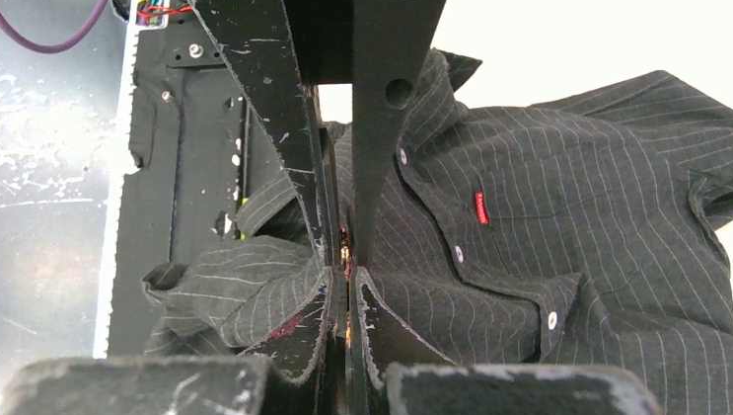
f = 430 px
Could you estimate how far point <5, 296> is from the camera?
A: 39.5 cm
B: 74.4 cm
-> A: 39.5 cm
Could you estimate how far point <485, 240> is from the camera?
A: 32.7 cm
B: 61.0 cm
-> A: 32.7 cm
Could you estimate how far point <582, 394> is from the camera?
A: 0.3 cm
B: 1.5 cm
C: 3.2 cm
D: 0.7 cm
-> C: 3.2 cm
